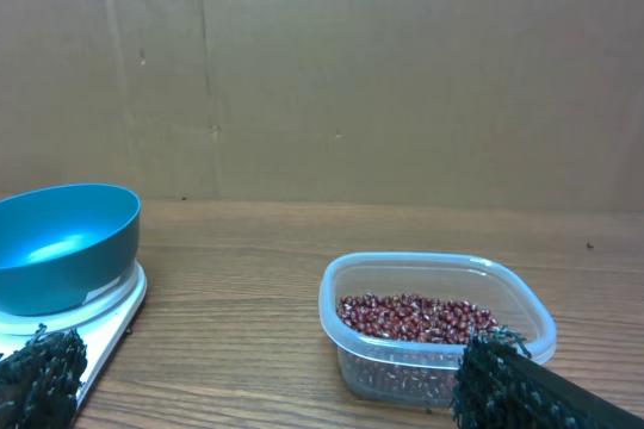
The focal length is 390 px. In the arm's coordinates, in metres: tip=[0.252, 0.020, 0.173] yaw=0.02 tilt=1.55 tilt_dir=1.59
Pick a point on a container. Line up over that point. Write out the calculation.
Container: at (396, 371)
Where the gripper would land: below the image
Gap right in the image ≈ 0.077 m
Gap up in the image ≈ 0.113 m
Image right, in the arm's axes = (cos(yaw), sin(yaw)) = (cos(0.02), sin(0.02)) = (1.000, 0.020)
Image up, in the arm's axes = (-sin(yaw), cos(yaw)) = (-0.020, 1.000)
Move = gap right × image right + gap up × image up = 0.077 × (1.000, 0.020) + 0.113 × (-0.020, 1.000) = (0.075, 0.115) m
Goal = tip + move = (0.252, 0.020) + (0.075, 0.115) = (0.327, 0.135) m
Length of the move = √(0.075² + 0.115²) = 0.137 m
Lined up before moving (within 0.02 m)? 0.137 ≥ 0.02, so no
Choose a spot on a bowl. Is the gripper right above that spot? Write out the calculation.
Bowl: at (44, 244)
Where the gripper would land: below the image
Gap right in the image ≈ -0.257 m
Gap up in the image ≈ 0.292 m
Image right, in the arm's axes = (cos(yaw), sin(yaw)) = (cos(0.02), sin(0.02)) = (1.000, 0.020)
Image up, in the arm's axes = (-sin(yaw), cos(yaw)) = (-0.020, 1.000)
Move = gap right × image right + gap up × image up = -0.257 × (1.000, 0.020) + 0.292 × (-0.020, 1.000) = (-0.263, 0.287) m
Goal = tip + move = (0.252, 0.020) + (-0.263, 0.287) = (-0.011, 0.307) m
Length of the move = √((-0.263)² + 0.287²) = 0.389 m
Lined up (within 0.02 m)? 0.389 ≥ 0.02, so no
